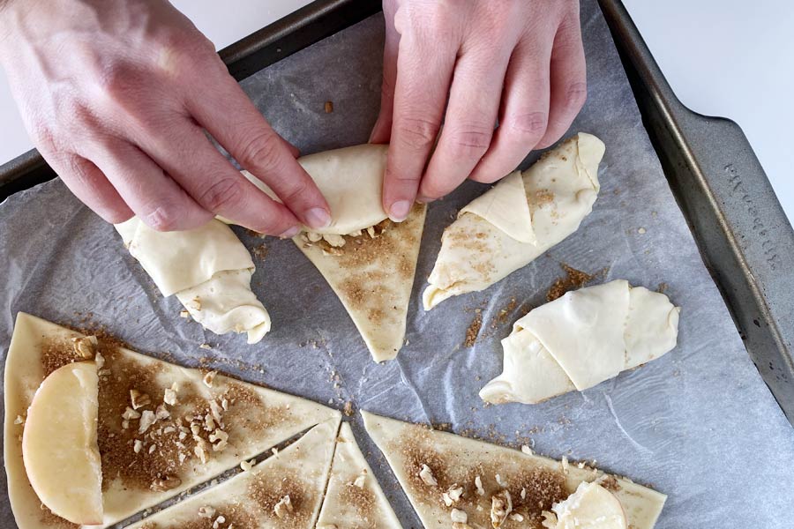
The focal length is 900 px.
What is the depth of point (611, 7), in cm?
38.7
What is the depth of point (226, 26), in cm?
41.7
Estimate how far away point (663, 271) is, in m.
0.407
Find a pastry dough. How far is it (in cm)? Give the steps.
Location: (582, 341)
Edges: (480, 391), (677, 308)
Apparent size = √((677 − 480)² + (391 − 308)²) = 214 px
True size ≈ 9.5 cm
Depth = focal length × true size ÷ apparent size = 900 × 9.5 ÷ 214 = 40.0 cm
